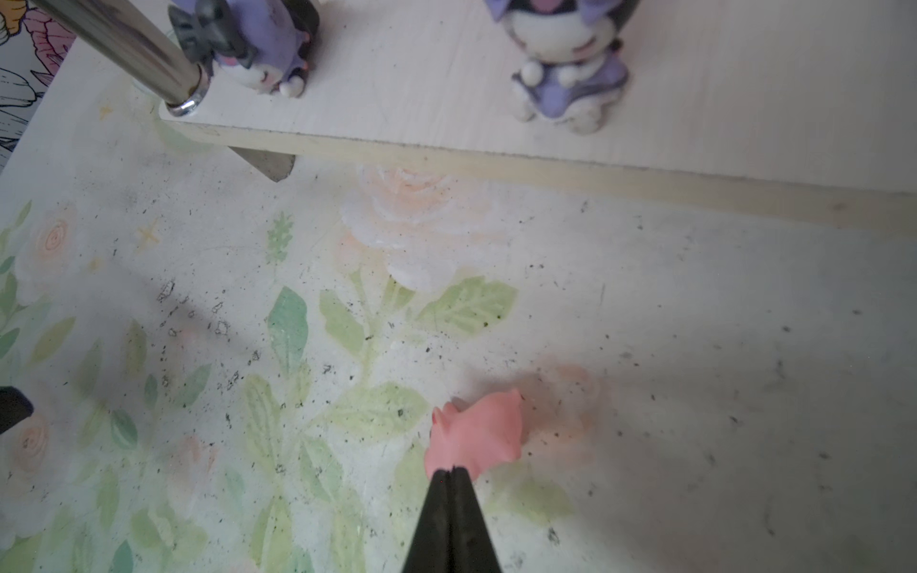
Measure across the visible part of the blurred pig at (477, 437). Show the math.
Actual size ≈ 4.2 cm
Edge pixels: (427, 448), (523, 428)
Apparent size = √((523 − 427)² + (448 − 428)²) = 98 px
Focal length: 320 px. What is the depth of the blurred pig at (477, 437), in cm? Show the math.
Distance from the camera = focal length × actual size / apparent size = 320 × 4.2 / 98 = 13.7 cm
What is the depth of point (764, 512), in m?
0.119
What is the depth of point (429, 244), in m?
0.185
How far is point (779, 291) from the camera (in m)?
0.132
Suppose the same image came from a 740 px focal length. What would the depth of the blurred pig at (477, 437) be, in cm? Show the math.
Distance from the camera = focal length × actual size / apparent size = 740 × 4.2 / 98 = 31.7 cm
